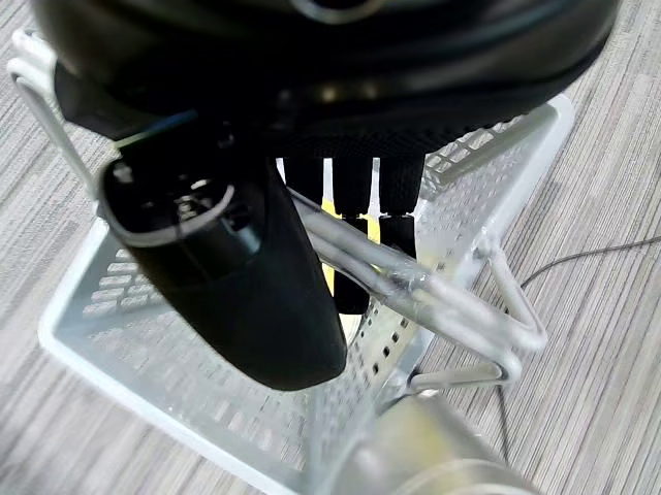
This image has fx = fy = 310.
Say how far the point at column 73, row 459 is from the point at column 523, row 328. Report lengths in centimetres. Number only.
Answer: 85.1
Compute the depth of the point at column 328, row 356 in camera coordinates. Report lengths in centimetres. Number only.
Answer: 9.3
Quick check: how far is the point at column 647, row 162 from the point at column 637, row 378? Report lengths in centimetres. Number only.
Answer: 43.5
